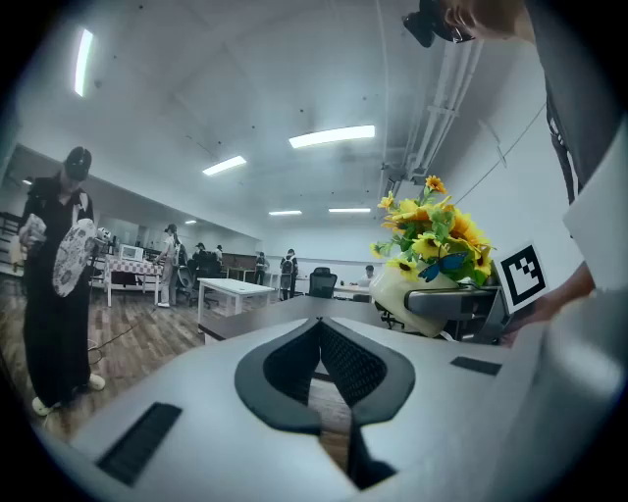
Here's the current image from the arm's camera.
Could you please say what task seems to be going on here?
A gripper seems to be handling or approaching a pot of yellow flowers at a table.
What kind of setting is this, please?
A large indoor room with a wooden floor
As seen in the photo, which lies farther from the camera: the pot at (x=400, y=293) or the point at (x=334, y=152)?
The point at (x=334, y=152).
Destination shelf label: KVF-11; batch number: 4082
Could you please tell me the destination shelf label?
KVF-11
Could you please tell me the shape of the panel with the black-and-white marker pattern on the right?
The marker panel is roughly square.
